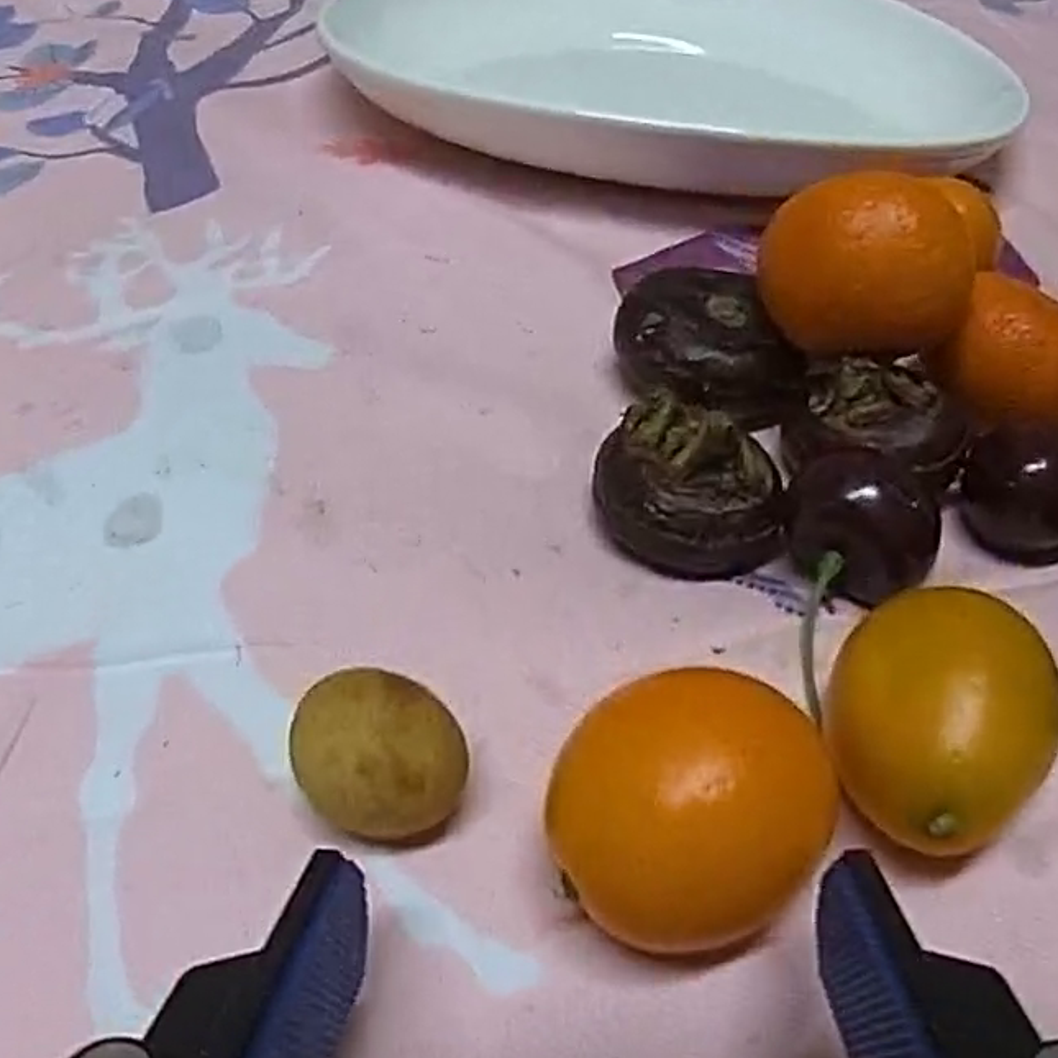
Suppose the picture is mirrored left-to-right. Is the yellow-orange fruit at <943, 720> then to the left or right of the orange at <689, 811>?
left
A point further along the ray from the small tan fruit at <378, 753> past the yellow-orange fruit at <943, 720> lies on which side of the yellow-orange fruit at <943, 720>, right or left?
right
